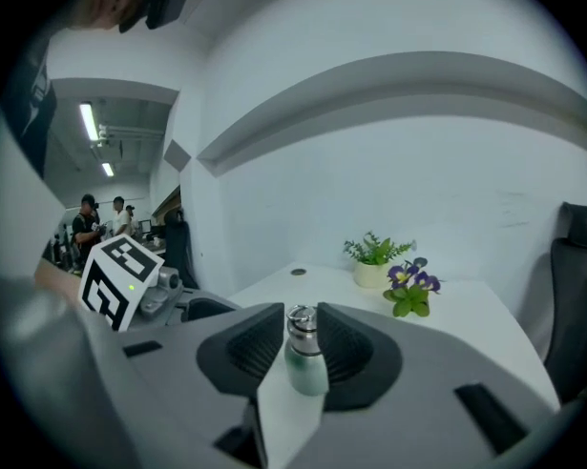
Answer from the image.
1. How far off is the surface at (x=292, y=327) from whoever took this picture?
Around 0.144 m
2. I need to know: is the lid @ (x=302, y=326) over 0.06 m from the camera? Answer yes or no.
Yes
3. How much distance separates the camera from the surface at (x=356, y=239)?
Around 0.523 m
